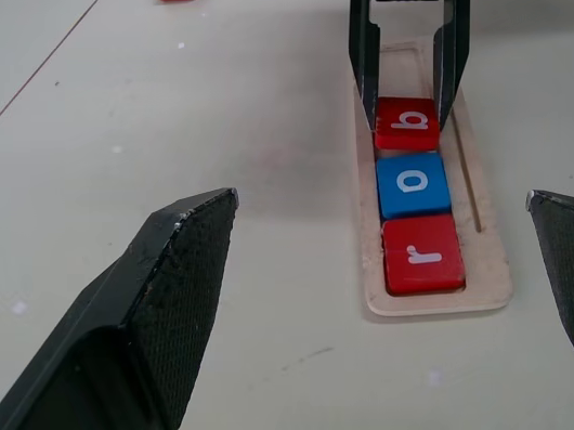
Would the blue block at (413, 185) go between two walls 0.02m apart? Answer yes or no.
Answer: No
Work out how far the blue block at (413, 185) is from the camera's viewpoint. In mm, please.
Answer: 191mm
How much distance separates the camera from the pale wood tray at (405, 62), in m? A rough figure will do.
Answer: 0.24m
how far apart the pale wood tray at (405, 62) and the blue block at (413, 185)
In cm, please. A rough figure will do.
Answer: 9cm
